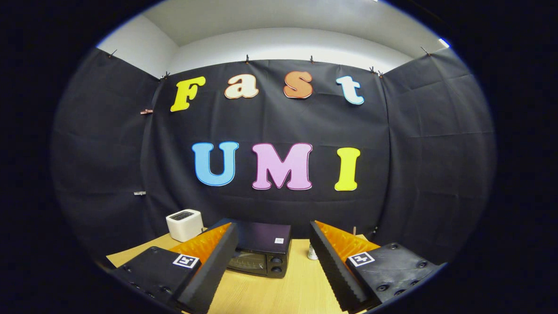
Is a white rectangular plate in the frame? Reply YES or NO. NO
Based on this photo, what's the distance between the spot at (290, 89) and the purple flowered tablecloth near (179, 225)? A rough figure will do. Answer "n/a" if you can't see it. n/a
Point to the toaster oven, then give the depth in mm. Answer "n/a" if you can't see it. (259, 252), 400 millimetres
